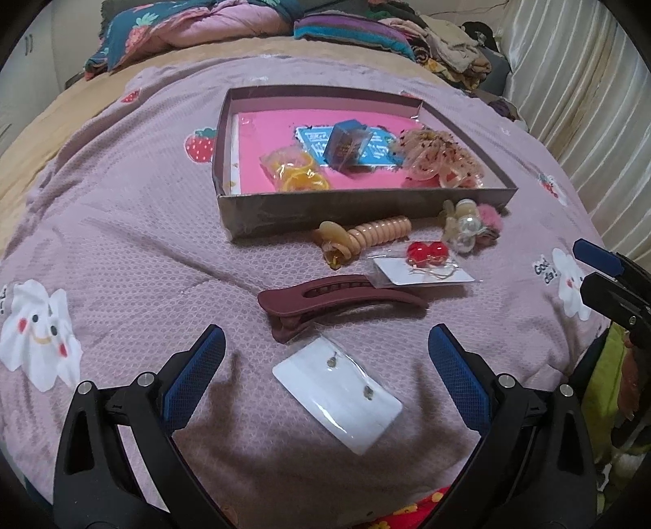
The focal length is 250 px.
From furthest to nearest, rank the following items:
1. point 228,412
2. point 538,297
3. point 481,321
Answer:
point 538,297 > point 481,321 > point 228,412

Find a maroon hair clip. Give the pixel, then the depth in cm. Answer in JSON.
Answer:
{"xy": [338, 299], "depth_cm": 13.6}

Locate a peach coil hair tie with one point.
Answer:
(366, 238)

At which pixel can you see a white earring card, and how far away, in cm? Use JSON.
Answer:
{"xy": [338, 397], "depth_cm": 11.4}

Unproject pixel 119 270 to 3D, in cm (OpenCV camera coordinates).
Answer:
(-14.4, 0.8, 13.3)

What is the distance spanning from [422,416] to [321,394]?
0.065 meters

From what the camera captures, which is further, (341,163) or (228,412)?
(341,163)

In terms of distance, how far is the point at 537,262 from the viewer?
0.207 metres

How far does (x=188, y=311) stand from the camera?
0.440 ft

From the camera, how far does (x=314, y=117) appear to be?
0.952ft

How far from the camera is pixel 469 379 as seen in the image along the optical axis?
0.227 feet

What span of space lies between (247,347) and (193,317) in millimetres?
38

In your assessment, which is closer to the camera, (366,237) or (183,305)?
(183,305)

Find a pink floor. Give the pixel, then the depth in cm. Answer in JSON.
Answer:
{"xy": [254, 162], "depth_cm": 21.7}

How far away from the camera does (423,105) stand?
13.07 inches

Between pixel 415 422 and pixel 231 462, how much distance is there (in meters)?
0.105

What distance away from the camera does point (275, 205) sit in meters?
0.150

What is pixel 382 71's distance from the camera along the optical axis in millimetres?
528

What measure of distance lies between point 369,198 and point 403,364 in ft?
0.360

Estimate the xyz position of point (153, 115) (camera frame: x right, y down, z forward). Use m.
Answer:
(-0.240, -0.201, 0.246)

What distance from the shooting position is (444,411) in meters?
0.123
